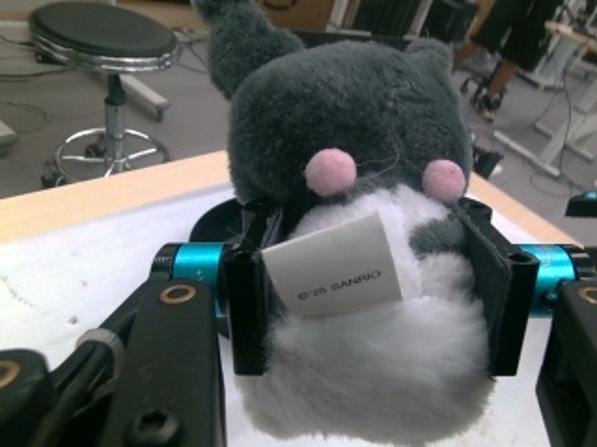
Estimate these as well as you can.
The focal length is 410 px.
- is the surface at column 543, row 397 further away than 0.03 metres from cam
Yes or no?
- Yes.
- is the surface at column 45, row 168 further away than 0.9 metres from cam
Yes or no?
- Yes.
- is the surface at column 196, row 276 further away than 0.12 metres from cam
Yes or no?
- No.
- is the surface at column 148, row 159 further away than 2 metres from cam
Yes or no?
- No.
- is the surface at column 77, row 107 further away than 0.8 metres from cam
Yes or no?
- Yes.
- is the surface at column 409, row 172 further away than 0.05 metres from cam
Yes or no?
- Yes.
